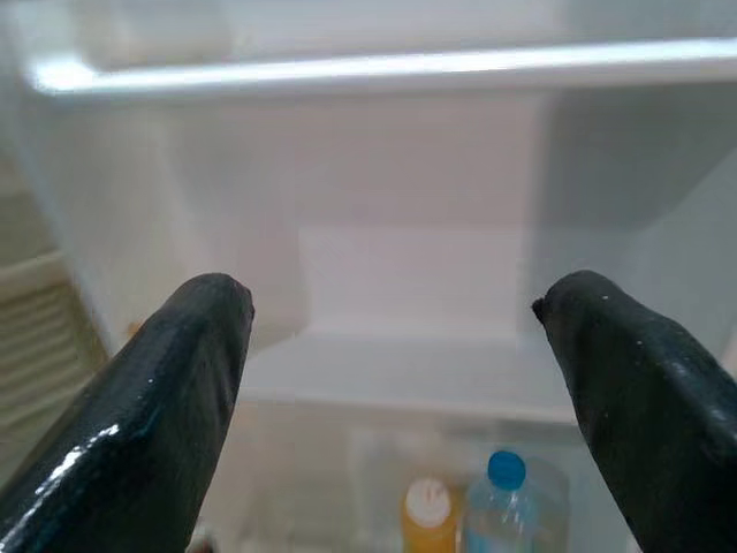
**Question:** For the log: distance between the blue cap seen at (507,468) and pixel (346,472) (mm)?
**Answer:** Approximately 149 millimetres.

**Question:** Checking: how far is the white rail seen at (344,72) from my camera right now (mm)?
**Answer:** Somewhere near 194 millimetres.

**Question:** From this vantage point, how far off is the blue cap seen at (507,468) (mm)?
**Answer:** About 353 millimetres from the camera.

**Question:** What's the 3D distance pixel (109,383) to the lowest door bin seen at (380,392) (mm)?
**Answer:** Straight line: 244 millimetres.

